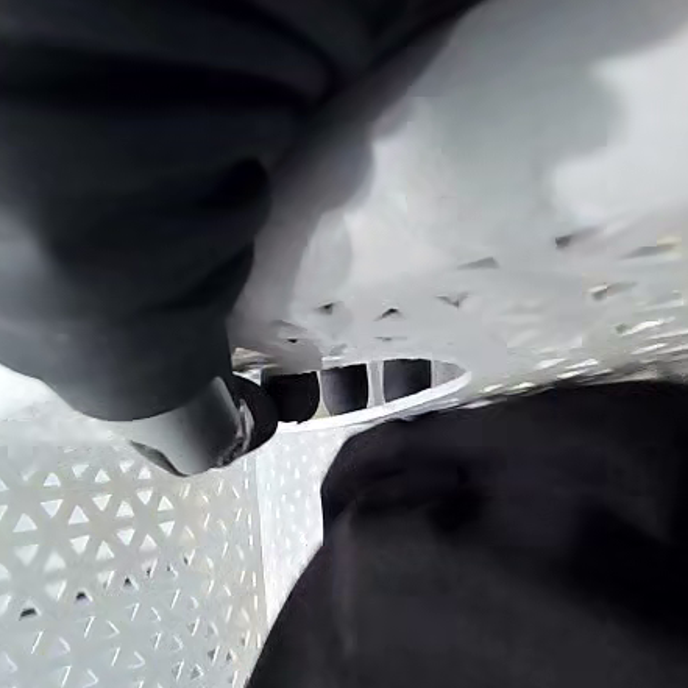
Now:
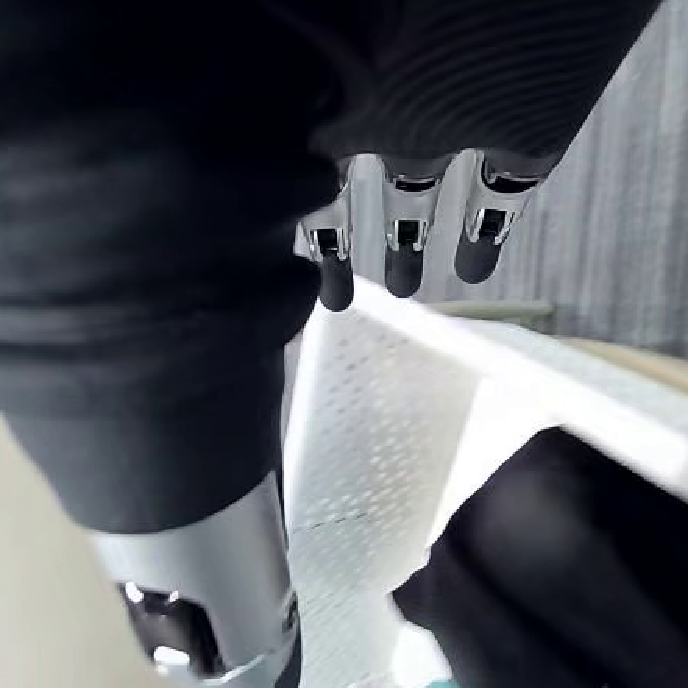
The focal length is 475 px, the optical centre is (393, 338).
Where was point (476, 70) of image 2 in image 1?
moved
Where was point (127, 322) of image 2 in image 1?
on the gripper
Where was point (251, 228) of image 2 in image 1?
on the gripper
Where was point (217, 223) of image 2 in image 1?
on the gripper
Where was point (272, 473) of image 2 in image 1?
on the gripper
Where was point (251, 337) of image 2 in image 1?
on the gripper
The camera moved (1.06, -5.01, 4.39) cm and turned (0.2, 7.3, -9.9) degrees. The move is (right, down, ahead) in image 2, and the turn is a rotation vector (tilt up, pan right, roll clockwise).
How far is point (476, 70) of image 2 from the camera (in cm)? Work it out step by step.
Match in image 1: it moved, so can't triangulate
Estimated depth ≈ 6.5 cm
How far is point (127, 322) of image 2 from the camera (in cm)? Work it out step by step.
Match in image 1: it moves with the camera, so can't triangulate
Estimated depth ≈ 5.7 cm
